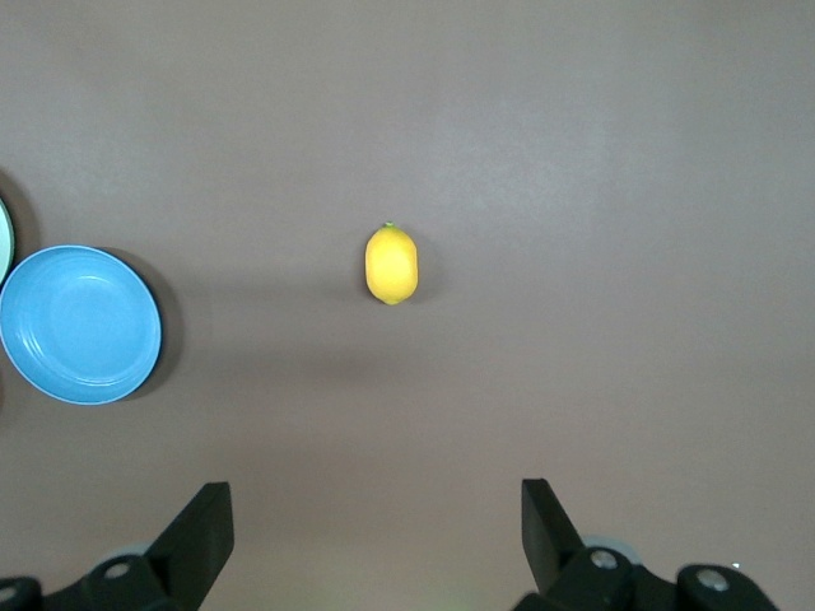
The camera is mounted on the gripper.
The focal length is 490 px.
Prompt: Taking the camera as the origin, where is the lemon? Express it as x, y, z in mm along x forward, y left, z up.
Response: (541, 21, 50)

